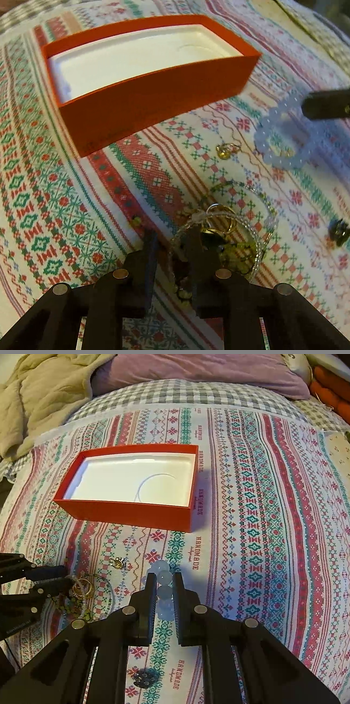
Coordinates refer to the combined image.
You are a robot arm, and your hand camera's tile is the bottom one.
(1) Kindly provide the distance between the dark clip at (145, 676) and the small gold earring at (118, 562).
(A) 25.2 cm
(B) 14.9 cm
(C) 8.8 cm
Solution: B
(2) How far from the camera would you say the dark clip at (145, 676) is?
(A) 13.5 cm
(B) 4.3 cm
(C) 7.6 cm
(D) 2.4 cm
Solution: A
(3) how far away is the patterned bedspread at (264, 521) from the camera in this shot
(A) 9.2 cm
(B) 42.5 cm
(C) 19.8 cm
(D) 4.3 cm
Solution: C
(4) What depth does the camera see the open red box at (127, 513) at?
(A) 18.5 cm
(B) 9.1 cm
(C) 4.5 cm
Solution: A
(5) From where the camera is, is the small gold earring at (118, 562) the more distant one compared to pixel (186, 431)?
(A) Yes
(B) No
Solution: B
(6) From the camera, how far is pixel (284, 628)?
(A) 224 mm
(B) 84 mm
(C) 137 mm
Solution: C
